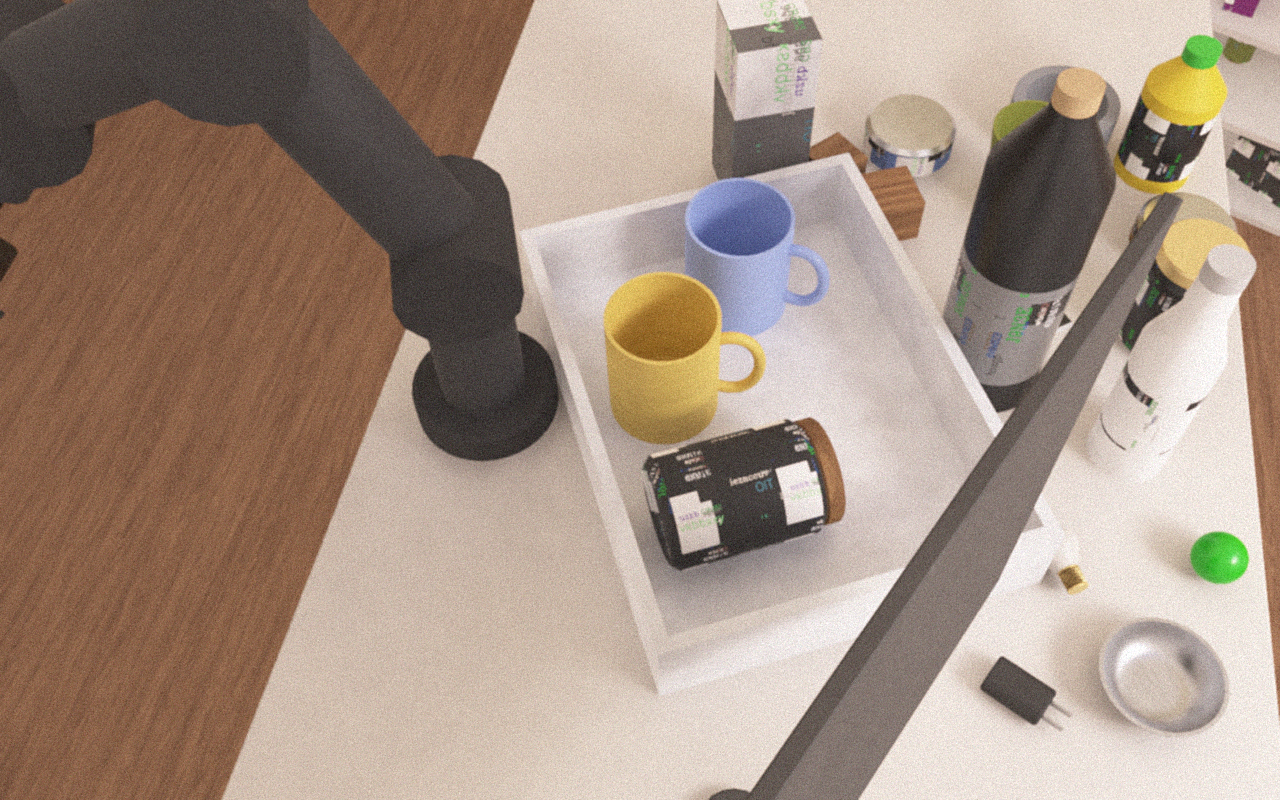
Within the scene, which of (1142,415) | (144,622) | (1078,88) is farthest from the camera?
(144,622)

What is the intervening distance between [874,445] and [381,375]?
1342 mm

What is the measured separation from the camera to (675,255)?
3.607 ft

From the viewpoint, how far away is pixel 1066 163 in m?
0.793

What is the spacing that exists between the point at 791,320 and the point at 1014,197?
279 millimetres

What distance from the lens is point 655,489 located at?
87.5cm

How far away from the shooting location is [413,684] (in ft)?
2.895

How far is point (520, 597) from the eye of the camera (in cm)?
91.9

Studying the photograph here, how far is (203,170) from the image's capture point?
2461 mm

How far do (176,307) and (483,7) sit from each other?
3.265ft

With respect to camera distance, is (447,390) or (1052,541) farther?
(447,390)

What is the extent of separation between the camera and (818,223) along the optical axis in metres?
1.122

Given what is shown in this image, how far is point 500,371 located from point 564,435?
0.093 m

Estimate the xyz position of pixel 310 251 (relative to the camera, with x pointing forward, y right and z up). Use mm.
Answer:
(2328, -632, 285)

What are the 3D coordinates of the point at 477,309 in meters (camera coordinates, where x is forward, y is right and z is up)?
(0.844, -0.113, 0.063)

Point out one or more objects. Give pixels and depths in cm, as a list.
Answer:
- ball [1219, 557]: 88.2 cm
- can [909, 134]: 114.0 cm

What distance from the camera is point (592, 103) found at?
1228mm

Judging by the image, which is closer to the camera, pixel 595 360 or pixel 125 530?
pixel 595 360
